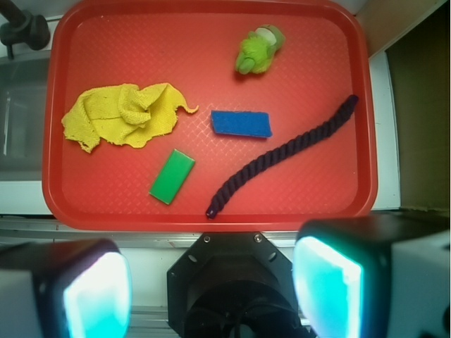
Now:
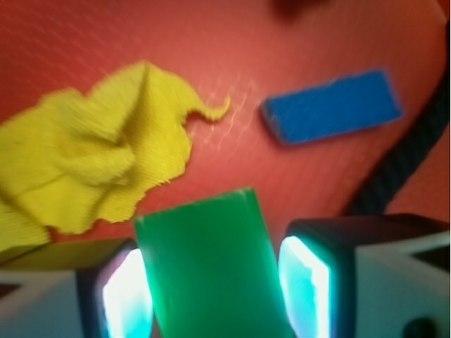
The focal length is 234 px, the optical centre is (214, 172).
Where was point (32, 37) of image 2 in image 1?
[123, 53]
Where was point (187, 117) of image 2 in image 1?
[177, 108]
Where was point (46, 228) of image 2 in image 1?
[100, 138]
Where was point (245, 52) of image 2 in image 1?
[213, 90]
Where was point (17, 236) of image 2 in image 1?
[89, 135]
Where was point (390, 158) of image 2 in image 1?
[264, 154]
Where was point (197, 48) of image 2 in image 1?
[193, 82]
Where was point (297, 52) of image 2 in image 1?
[236, 96]
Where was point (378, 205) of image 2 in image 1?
[249, 172]
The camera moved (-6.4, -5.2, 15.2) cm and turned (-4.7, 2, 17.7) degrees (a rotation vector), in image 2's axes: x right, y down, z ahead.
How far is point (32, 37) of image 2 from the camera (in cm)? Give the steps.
Match in image 1: (123, 53)
Lens distortion: too large to triangulate
Estimated depth ≈ 12.7 cm
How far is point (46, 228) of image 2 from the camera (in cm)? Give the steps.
Match in image 1: (100, 138)
Lens distortion: too large to triangulate
Estimated depth ≈ 13.0 cm
